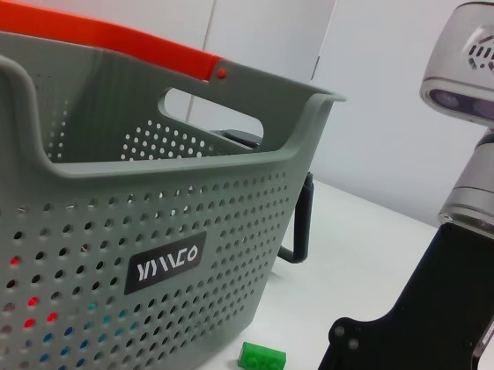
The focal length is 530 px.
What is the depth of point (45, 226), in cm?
20.1
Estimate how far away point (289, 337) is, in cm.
43.9
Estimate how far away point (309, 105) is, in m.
0.33
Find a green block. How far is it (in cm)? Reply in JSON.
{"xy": [260, 359], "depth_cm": 37.8}
